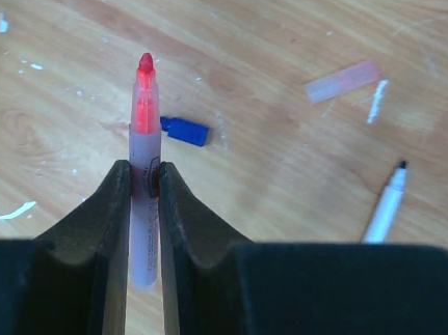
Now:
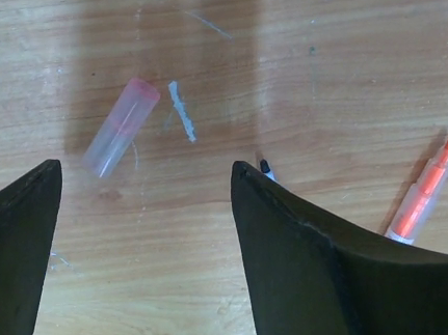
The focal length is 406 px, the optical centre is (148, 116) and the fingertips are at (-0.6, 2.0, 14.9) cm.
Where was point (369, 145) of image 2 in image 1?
out of view
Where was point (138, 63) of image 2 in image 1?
[374, 57]
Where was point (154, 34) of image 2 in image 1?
[396, 49]
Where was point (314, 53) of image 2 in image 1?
out of view
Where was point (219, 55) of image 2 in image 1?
[423, 83]
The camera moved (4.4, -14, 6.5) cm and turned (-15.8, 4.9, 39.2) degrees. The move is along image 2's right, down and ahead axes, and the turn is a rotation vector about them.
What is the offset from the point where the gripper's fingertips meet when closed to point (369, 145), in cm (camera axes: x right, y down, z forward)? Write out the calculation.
In image 1: out of view, so can't triangulate
Depth ≈ 15.7 cm
Right of the camera = (x - centre x) × depth / focal length = (369 - 148) × 15.7 / 406 = 8.5 cm
Down from the camera = (y - centre y) × depth / focal length = (145 - 116) × 15.7 / 406 = 1.1 cm
Offset = (right, down, depth) - fingertips = (8.5, 1.1, 15.7) - (-0.6, 2.0, 14.9) = (9.1, -0.9, 0.8) cm
Between the fingers? no
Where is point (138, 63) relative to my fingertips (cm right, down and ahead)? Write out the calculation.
In image 1: (374, 57)
Lens distortion: small
Without the rotation = (374, 57) rotated by (15.8, -4.9, -39.2) degrees = (225, -188)
Shift in y = -188 - 63 = -251 px
Pixels from centre = -188 - 116 = -304 px
Depth = (focal length × move down - pixels from centre × move ahead) / shift = (406 × (-14) - (-304) × 6.5) / (-251) = (-5684 - (-1976)) / (-251) = -3708 / (-251) = 14.8 cm
Right of the camera = (x - centre x) × depth / focal length = (138 - 148) × 14.8 / 406 = -0.4 cm
Down from the camera = (y - centre y) × depth / focal length = (63 - 116) × 14.8 / 406 = -1.9 cm
Offset = (right, down, depth) - fingertips = (-0.4, -1.9, 14.8) - (-0.6, 2.0, 14.9) = (0.2, -3.9, -0.1) cm
Between the fingers? no
